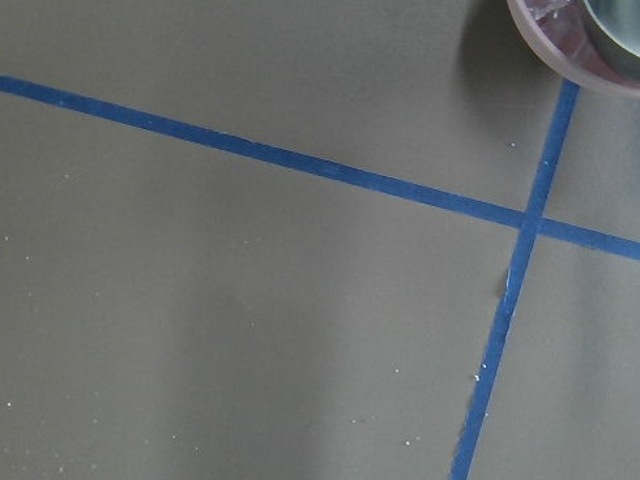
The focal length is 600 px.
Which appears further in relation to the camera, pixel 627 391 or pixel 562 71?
pixel 627 391

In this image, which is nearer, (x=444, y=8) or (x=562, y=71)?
(x=562, y=71)

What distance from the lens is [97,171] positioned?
368mm

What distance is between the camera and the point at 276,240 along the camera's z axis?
0.360 meters

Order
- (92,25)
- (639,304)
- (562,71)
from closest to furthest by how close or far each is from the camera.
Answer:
(562,71) → (639,304) → (92,25)

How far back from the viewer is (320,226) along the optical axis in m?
0.357

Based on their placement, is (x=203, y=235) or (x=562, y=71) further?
(x=203, y=235)

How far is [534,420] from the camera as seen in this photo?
35.0cm

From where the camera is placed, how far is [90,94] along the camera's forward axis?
1.203 feet

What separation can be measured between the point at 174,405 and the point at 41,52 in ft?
0.746

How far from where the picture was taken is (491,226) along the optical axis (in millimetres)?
349

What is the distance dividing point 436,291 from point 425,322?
0.065ft

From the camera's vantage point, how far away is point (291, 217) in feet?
1.176

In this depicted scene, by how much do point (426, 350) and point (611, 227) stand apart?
12.8cm

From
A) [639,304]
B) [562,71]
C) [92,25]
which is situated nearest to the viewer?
[562,71]

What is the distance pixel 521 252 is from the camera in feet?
1.140

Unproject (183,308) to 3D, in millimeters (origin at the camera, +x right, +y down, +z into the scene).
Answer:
(-82, 41, 366)

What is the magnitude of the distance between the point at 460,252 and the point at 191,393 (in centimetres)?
18.1

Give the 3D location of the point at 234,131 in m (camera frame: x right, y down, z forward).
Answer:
(-0.051, -0.065, 0.360)

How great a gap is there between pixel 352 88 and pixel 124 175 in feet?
0.478

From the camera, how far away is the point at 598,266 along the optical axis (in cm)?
34.4

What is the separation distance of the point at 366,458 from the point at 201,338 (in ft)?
0.398

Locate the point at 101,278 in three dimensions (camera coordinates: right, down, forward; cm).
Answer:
(-13.2, 2.3, 37.0)
